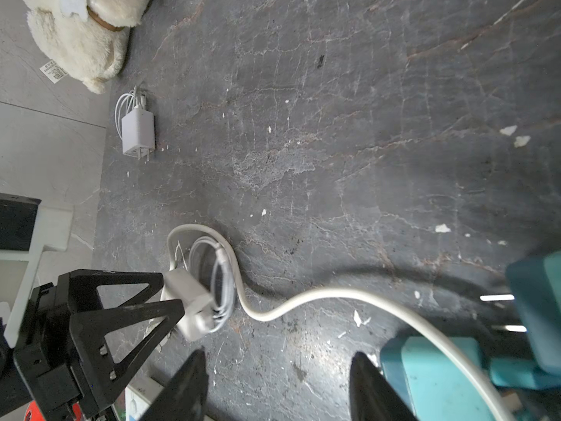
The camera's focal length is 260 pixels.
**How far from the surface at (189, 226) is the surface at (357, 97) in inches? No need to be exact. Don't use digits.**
Nine inches

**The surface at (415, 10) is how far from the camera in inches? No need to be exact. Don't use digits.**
Six inches

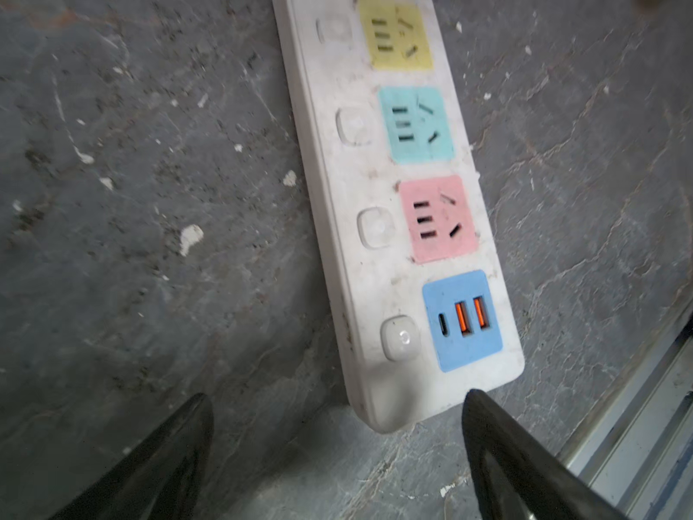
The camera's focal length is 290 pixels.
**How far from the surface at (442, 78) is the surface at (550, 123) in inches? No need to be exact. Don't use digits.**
Five inches

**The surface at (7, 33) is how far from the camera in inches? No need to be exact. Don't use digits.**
Four inches

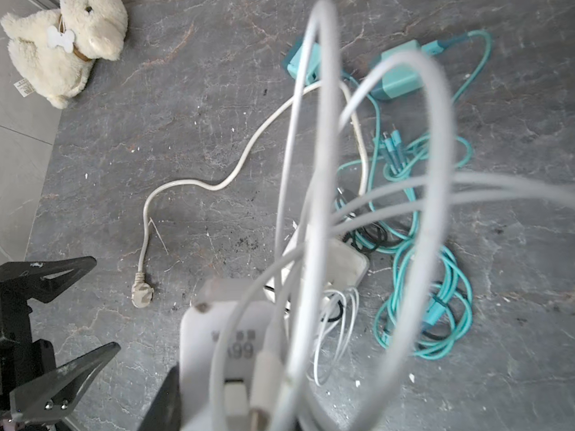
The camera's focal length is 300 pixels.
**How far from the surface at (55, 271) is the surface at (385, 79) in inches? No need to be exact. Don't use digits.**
Fifteen inches

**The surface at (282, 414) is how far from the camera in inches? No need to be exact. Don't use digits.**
Three inches

